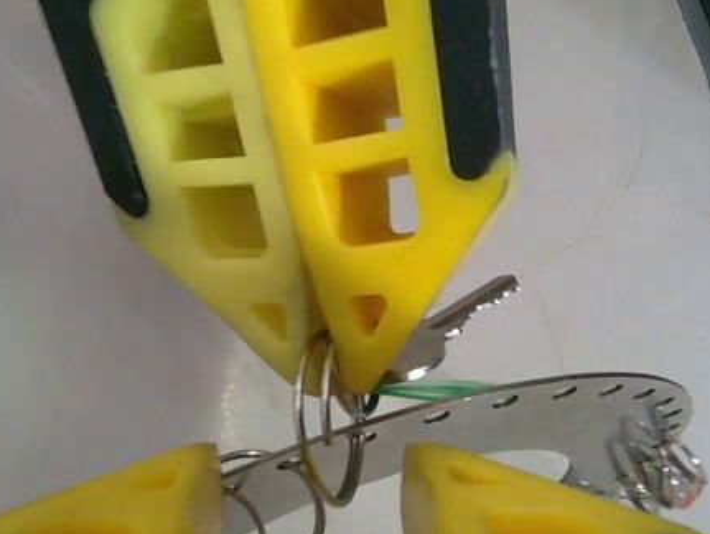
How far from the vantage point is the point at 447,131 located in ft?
0.225

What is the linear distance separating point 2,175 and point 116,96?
0.451 m

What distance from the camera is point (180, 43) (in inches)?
3.03

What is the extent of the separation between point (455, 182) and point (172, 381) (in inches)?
11.34

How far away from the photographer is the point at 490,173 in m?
0.070

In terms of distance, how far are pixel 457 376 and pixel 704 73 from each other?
0.636 feet

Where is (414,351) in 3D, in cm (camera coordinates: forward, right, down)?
(10.3, 0.9, 1.3)

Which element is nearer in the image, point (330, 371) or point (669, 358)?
point (330, 371)

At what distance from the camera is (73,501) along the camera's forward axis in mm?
73

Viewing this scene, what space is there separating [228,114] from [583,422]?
0.086 meters

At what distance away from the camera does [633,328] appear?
27.8cm

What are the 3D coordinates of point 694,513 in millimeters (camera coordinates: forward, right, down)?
(242, 119, 87)

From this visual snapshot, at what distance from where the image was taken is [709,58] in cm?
32.9

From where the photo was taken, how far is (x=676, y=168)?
0.306 metres

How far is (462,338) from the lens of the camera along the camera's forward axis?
0.297 metres

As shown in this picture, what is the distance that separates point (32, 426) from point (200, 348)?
10.5 cm

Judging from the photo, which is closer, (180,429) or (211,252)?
(211,252)

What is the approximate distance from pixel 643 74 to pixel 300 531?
0.275 m

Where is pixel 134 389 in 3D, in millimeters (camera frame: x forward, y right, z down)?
(335, -116, 64)

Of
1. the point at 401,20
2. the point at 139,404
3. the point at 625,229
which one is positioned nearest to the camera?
the point at 401,20

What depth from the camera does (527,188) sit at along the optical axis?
324 millimetres

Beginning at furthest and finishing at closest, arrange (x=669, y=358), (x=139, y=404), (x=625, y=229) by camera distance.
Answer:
1. (x=139, y=404)
2. (x=625, y=229)
3. (x=669, y=358)
